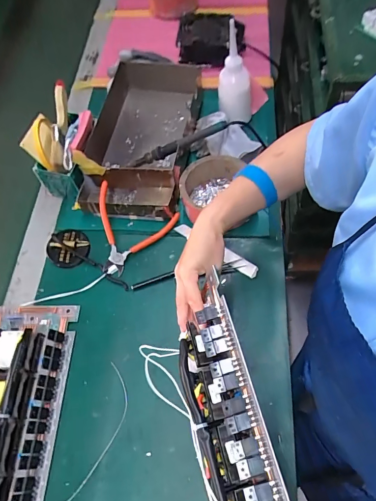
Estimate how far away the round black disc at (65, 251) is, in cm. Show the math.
Endpoints: (46, 248), (90, 248)
True size: about 7.4 cm
Apparent size = 90 - 46 = 44 px
Focal length: about 340 px
Distance = focal length * true size / apparent size = 340 * 7.4 / 44 = 57.2 cm
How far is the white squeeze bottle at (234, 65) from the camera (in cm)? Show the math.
Endpoints: (231, 18), (236, 121)
True size: about 19.1 cm
Apparent size = sqrt((236 - 231)^2 + (121 - 18)^2) = 103 px
Distance = focal length * true size / apparent size = 340 * 19.1 / 103 = 63.0 cm
